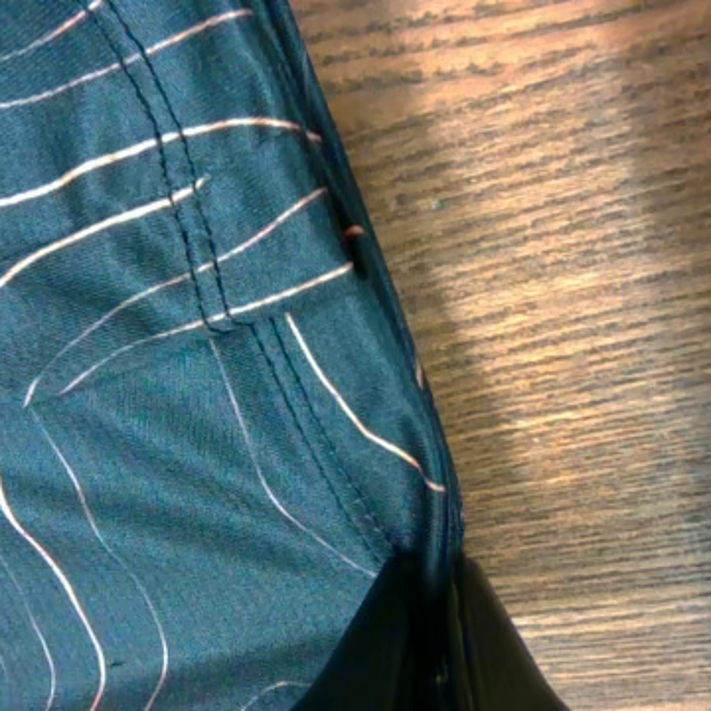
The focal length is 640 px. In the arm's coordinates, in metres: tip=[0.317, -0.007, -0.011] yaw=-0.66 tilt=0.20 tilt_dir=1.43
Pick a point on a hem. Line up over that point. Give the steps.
Hem: pixel (372, 474)
Going straight down, the gripper lands at: (428, 573)
Error right in the image: about -0.009 m
Error up in the image: about 0.016 m
Image right, in the arm's axes = (cos(yaw), sin(yaw)) = (cos(-0.66), sin(-0.66)) = (0.790, -0.613)
Image up, in the arm's axes = (-sin(yaw), cos(yaw)) = (0.613, 0.790)
Move = error right * image right + error up * image up = -0.009 * (0.790, -0.613) + 0.016 * (0.613, 0.790) = (0.003, 0.018) m
New position = tip + move = (0.317, -0.007) + (0.003, 0.018) = (0.320, 0.011) m
Distance to move = sqrt(0.003^2 + 0.018^2) = 0.018 m
Lined up already (within 0.02 m)? 0.018 < 0.02, so yes
